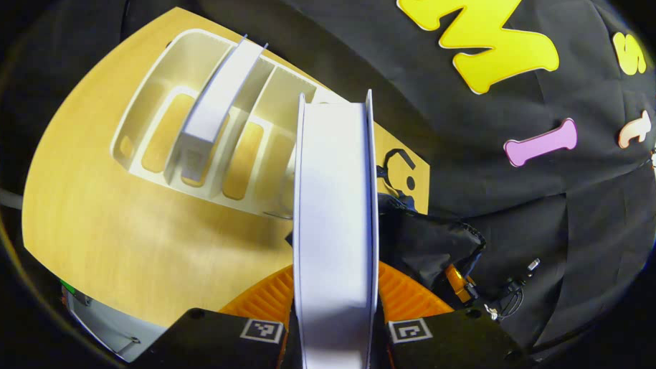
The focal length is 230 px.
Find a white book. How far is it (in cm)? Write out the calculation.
Position in the image: (335, 209)
Opposite edges: (293, 235), (377, 233)
Size in the image = √((377 − 293)² + (235 − 233)²) = 84 px
True size ≈ 4.0 cm
Distance from the camera = focal length × true size ÷ size in the image = 230 × 4.0 ÷ 84 = 11.0 cm
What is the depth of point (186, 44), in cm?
22.7
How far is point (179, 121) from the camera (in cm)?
33.0
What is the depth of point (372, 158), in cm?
11.3
